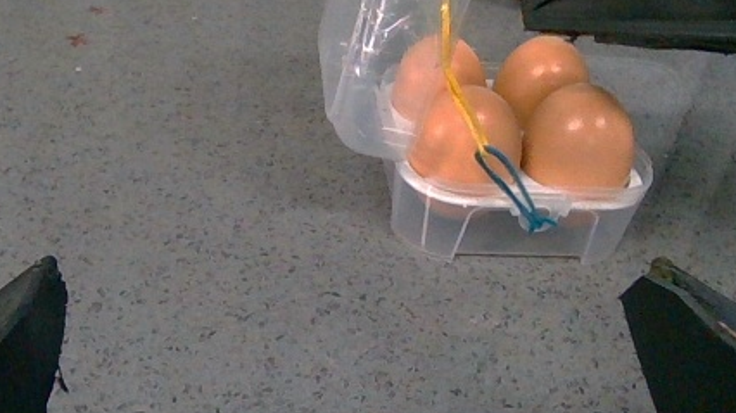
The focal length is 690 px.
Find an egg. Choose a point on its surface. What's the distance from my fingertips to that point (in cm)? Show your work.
Where the fingertips would meet: pixel (345, 283), depth ≈ 10.2 cm
Egg: pixel (579, 140), depth ≈ 25.0 cm
Forward = object depth - fingertip depth = 25.0 - 10.2 = 14.8 cm
Right of the fingertips ≈ 9.8 cm
Down from the fingertips ≈ -2.0 cm
Straight-line distance = sqrt(forward^2 + right^2 + down^2) = sqrt(14.8^2 + 9.8^2 + (-2.0)^2) = 17.9 cm
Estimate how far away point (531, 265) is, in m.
0.272
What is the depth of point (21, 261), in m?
0.272
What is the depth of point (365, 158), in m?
0.325
